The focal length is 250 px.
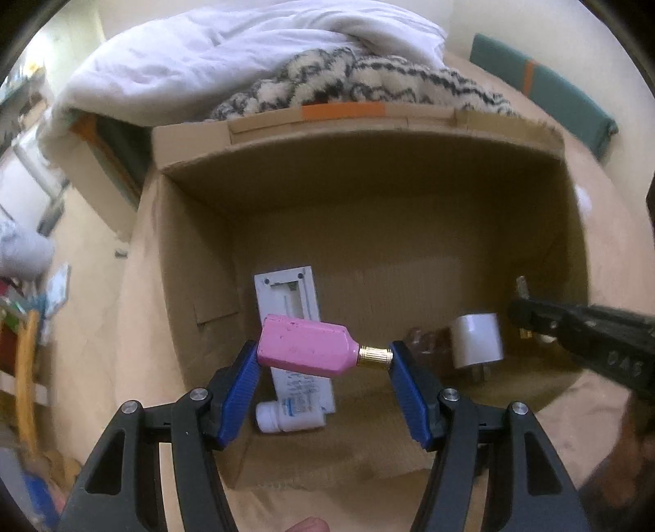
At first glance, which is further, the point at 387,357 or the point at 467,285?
the point at 467,285

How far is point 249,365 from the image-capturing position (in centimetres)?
10.1

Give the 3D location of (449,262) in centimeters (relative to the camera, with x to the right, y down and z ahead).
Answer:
(11.7, -1.6, 21.5)

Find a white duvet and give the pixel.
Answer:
(225, 53)

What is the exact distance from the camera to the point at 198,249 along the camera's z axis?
0.14 meters

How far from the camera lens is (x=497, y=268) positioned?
0.713 feet

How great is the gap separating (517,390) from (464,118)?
327mm

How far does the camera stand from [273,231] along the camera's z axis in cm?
21.3

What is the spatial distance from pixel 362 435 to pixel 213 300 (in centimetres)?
14.3

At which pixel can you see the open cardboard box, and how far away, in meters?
(197, 229), 0.144 meters

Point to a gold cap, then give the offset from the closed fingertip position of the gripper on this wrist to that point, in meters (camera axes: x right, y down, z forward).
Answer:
[374, 357], offset (0.023, 0.001, -0.021)

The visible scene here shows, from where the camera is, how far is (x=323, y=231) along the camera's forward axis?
21.5 centimetres

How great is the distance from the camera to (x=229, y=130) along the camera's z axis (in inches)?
9.67

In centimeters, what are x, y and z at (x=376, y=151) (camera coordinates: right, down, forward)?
(2.9, -7.4, 13.0)

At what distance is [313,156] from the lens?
0.13m

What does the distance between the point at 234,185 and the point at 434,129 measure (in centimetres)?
12.4

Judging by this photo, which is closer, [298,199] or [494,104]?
[298,199]

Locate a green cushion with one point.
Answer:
[565,102]

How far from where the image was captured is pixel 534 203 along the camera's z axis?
16.5 cm

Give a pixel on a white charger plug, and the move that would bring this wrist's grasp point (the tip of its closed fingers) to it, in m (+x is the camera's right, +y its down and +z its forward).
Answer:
(477,340), offset (0.126, 0.016, 0.045)

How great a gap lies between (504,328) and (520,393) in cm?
7.7

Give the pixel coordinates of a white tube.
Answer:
(287, 420)
